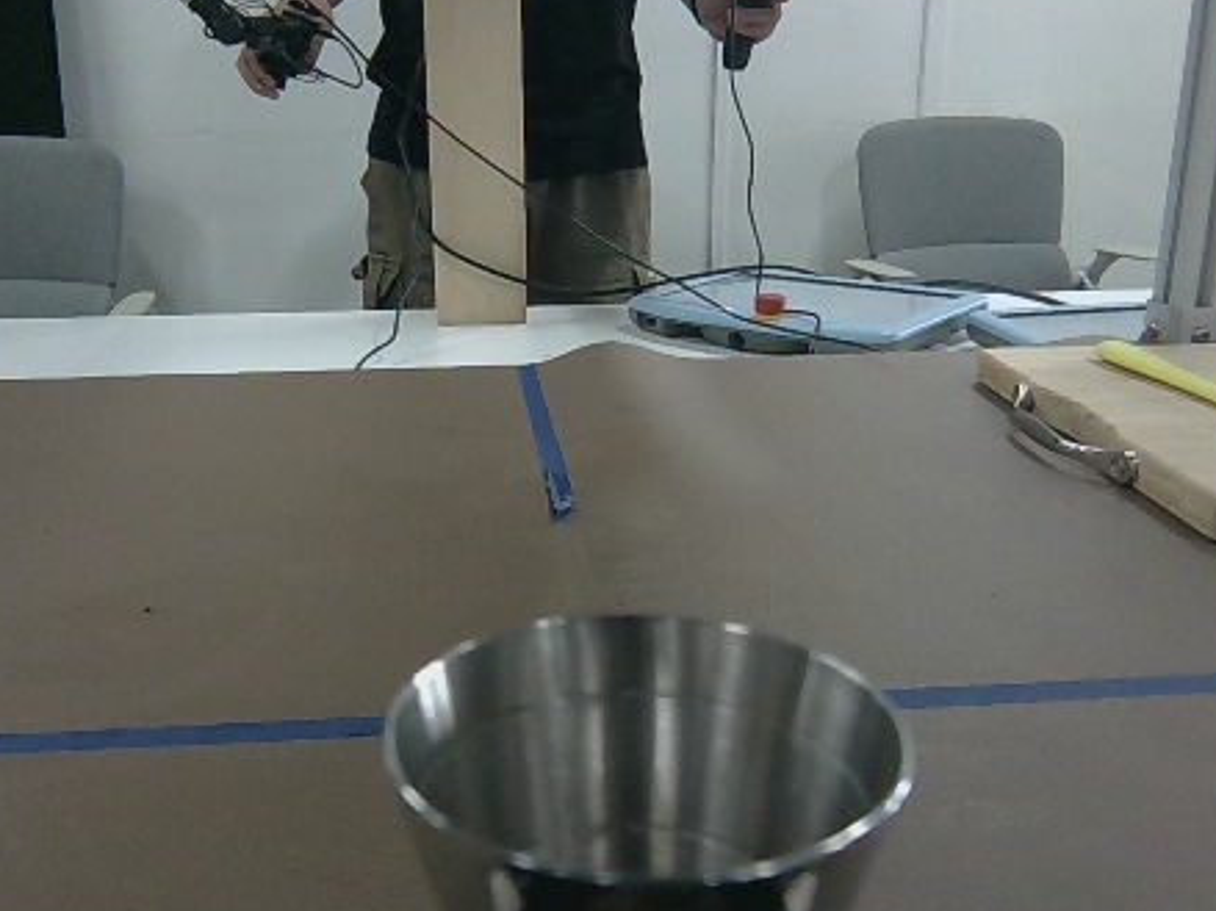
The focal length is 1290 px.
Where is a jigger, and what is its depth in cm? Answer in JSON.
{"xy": [649, 804], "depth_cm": 14.3}
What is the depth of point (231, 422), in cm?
63.4
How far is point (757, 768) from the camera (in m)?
0.138
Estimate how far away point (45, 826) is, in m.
0.308
